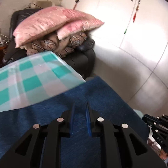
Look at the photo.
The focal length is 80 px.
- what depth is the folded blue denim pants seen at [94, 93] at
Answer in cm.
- 16.4 cm
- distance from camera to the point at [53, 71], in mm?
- 247 mm
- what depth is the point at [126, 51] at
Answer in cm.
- 63.5 cm
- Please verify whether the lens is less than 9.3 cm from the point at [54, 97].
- No
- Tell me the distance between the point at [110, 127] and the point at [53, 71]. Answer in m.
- 0.237 m
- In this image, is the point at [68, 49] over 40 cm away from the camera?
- Yes
